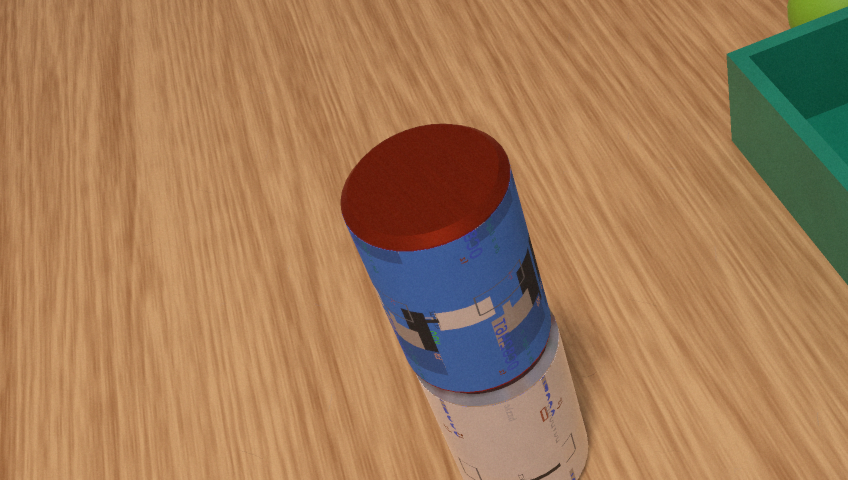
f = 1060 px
Which object lies further away from the lens, point <563, 319> or point <497, 394>?

Point <563, 319> lies farther out.

What's the camera depth reading for the can at <449, 255>? Roughly is fine.

Maybe 425 millimeters.

Point <439, 448> and point <477, 289>: which of them is farther from the lens?

It's point <439, 448>.

From the camera, how far is point <498, 370>? Roughly is fine.

Point <498, 370> sits about 483 millimeters away.

How far from the camera would you say point <815, 133> is? Roughly is fine.

It's about 601 millimeters away.

depth of point <840, 191>
Roughly is fine.

Close to 576 millimeters.

